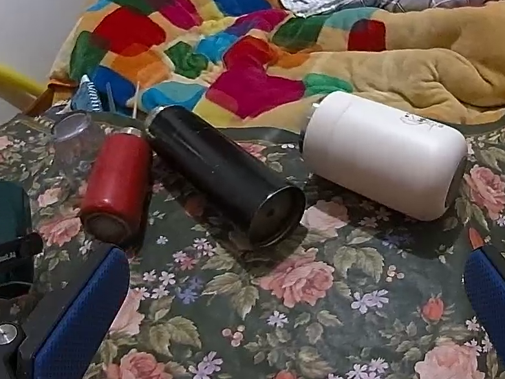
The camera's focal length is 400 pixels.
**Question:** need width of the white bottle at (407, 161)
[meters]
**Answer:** ~0.078 m

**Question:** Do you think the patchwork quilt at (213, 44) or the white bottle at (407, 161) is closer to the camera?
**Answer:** the white bottle

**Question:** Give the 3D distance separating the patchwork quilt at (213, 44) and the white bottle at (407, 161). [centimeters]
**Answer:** ~70.4 cm

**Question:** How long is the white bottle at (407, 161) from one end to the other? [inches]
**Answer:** ~5.5 in

